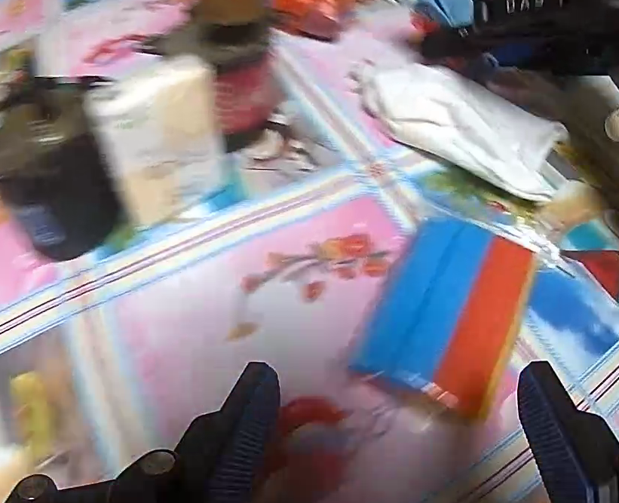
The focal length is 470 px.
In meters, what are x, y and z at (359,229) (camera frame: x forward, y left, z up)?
(0.204, -0.022, 0.010)

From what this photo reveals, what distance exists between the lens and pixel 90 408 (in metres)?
0.15

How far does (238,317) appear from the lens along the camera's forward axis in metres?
0.18

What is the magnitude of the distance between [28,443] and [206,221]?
12.3 cm

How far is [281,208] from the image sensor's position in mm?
211

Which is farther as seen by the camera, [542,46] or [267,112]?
[267,112]

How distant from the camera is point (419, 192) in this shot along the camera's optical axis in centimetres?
21.9

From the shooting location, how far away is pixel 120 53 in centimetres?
29.1

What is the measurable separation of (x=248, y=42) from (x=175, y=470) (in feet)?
0.60

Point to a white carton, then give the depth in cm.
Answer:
[161,139], 17.3 cm

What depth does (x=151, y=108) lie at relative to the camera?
0.536 ft

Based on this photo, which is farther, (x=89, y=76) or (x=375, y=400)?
(x=89, y=76)

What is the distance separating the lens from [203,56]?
191 mm

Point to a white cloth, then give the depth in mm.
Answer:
(467,124), 220 mm

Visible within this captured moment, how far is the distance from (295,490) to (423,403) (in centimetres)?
5.5

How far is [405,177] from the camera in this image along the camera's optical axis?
225 millimetres

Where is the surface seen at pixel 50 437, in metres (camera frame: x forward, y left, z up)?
(0.146, 0.100, -0.068)

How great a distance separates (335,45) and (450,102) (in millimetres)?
114

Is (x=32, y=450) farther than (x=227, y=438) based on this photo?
Yes
